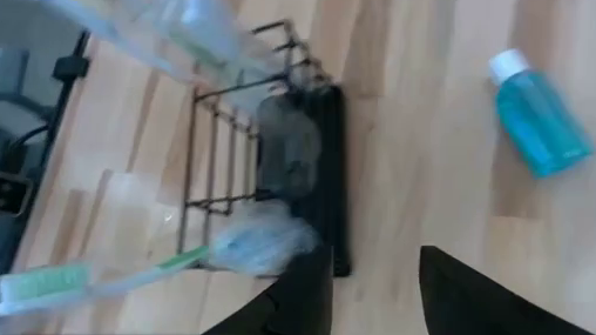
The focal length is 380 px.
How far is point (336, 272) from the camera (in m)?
0.283
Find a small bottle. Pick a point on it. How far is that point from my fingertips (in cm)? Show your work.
Where the fingertips would meet: pixel (377, 260), depth ≈ 10.9 cm
Small bottle: pixel (547, 134), depth ≈ 24.8 cm
Ahead = object depth − fingertip depth = 24.8 − 10.9 = 13.9 cm
Right of the fingertips ≈ 12.5 cm
Down from the fingertips ≈ -5.8 cm
Total distance = √(ahead² + right² + down²) = √(13.9² + 12.5² + (-5.8)²) = 19.6 cm
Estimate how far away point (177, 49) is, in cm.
22.2
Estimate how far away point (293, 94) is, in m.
0.238
